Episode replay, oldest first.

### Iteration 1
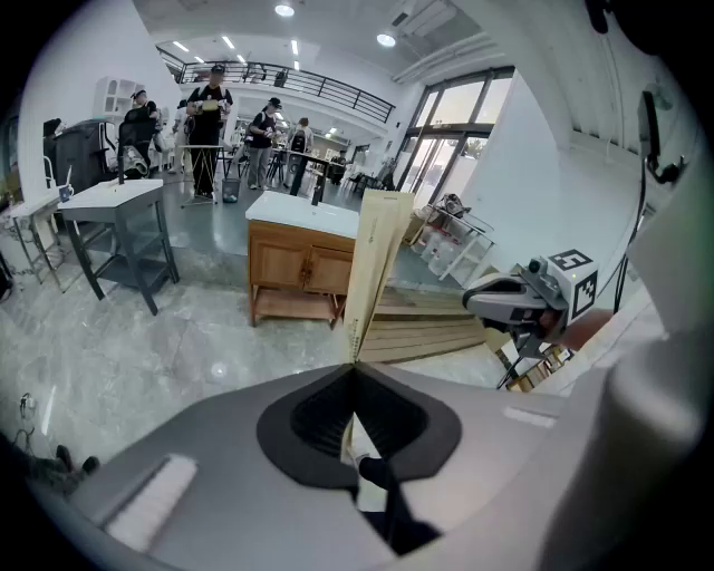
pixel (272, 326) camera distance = 42.5 inches
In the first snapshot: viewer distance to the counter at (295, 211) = 29.5 inches

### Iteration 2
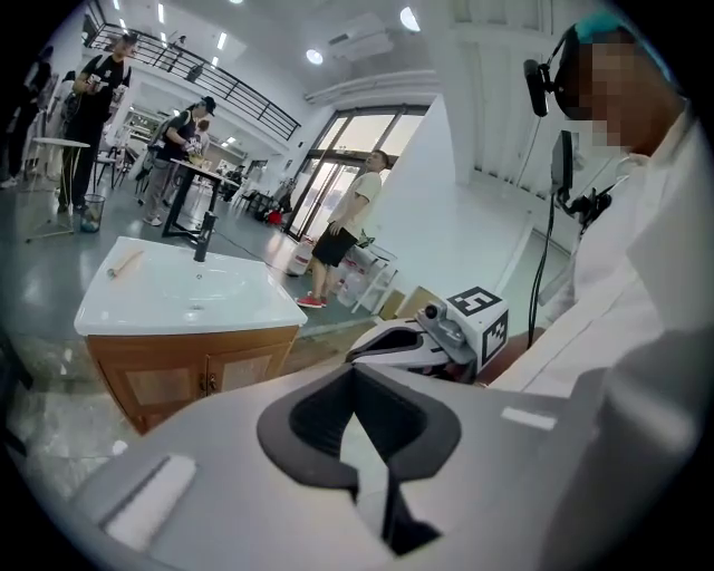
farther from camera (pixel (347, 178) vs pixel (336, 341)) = pixel (347, 178)
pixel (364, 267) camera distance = 92.3 inches
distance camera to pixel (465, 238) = 80.1 inches
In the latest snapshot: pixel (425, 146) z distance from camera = 90.9 inches
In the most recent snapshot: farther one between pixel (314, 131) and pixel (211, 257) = pixel (314, 131)
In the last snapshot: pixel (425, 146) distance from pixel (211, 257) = 133.3 inches
